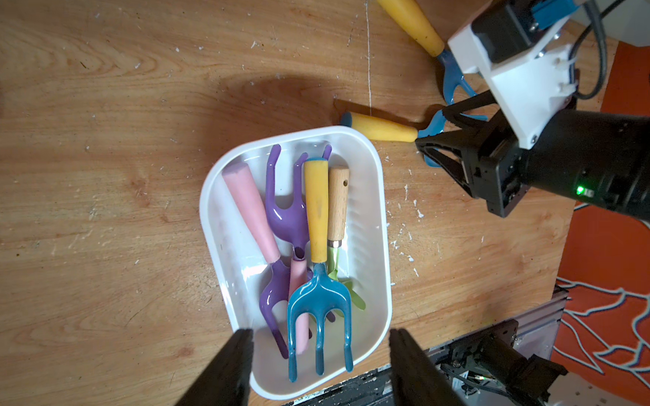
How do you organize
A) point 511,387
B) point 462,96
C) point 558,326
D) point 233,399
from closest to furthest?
1. point 233,399
2. point 462,96
3. point 511,387
4. point 558,326

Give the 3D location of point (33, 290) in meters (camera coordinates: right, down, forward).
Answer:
(-0.243, 0.068, 0.201)

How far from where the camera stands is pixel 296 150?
26.3 centimetres

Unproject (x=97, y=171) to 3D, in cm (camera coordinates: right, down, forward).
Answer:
(-18.9, -2.4, 20.1)

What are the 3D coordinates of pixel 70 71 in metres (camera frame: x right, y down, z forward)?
(-0.192, -0.093, 0.180)

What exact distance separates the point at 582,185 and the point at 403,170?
0.178 meters

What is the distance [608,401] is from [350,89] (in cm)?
53.9

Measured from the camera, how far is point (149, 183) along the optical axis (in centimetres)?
21.8

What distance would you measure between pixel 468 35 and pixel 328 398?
1.448 ft

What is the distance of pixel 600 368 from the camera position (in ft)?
1.993

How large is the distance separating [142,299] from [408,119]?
13.73 inches

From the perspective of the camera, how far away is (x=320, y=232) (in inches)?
10.26

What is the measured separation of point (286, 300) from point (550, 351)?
0.790m

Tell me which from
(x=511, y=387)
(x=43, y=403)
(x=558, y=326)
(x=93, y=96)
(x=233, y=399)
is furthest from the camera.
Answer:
(x=558, y=326)

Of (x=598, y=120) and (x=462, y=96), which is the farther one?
(x=462, y=96)

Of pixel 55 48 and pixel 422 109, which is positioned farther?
pixel 422 109

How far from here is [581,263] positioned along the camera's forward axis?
24.36 inches

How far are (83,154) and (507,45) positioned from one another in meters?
0.320

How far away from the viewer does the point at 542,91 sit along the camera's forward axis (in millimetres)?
173

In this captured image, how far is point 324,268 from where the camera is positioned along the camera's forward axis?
26.8 cm

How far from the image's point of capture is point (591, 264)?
1.980 feet

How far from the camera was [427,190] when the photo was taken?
363 mm

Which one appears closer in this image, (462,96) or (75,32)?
(75,32)
